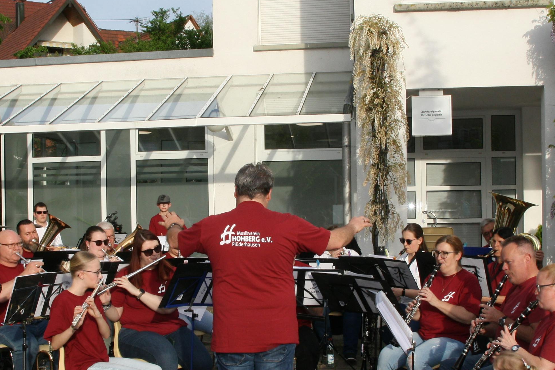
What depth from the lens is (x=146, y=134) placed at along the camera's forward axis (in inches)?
522

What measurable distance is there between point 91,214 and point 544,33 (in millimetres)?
7795

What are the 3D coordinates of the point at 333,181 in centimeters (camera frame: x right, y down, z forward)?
(91, -5, 1267)

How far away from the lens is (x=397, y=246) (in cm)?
1088

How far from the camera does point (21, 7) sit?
3981 centimetres

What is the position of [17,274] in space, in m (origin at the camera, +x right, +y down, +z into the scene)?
(-2.50, 0.86, 7.32)

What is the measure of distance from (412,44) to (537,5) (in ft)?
5.84

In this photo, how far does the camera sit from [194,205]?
515 inches

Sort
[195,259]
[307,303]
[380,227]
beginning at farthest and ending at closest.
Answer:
[380,227] > [307,303] > [195,259]

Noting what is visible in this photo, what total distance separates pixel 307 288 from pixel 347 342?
226cm

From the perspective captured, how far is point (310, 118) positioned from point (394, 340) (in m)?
5.26

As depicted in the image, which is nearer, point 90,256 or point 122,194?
point 90,256

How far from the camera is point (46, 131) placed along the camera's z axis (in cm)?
1194

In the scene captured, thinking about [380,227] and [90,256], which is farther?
[380,227]

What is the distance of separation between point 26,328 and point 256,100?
645 cm

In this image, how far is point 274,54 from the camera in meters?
13.5

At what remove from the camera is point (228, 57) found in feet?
44.7

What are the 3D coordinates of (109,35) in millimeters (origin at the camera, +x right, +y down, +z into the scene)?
(-10892, -9635, 50253)

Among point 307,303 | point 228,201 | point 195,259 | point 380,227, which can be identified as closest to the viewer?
point 195,259

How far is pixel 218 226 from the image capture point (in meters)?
4.53

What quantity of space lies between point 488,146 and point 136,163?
6.01m

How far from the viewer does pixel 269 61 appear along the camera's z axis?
533 inches
